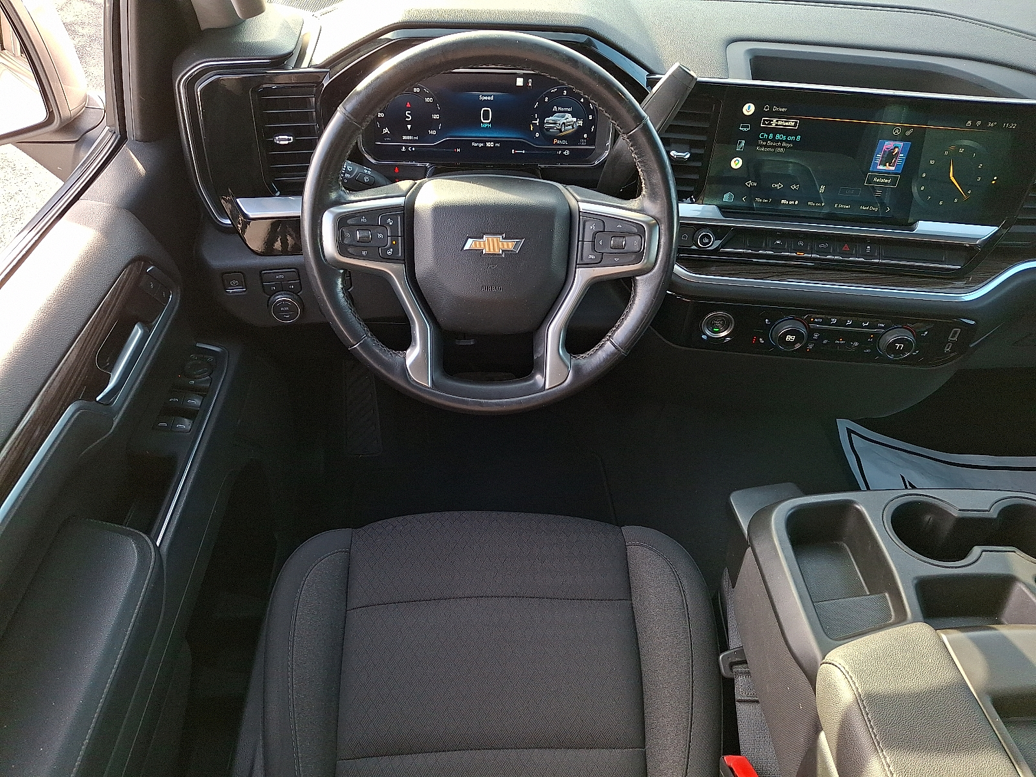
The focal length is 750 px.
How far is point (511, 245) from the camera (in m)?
0.738
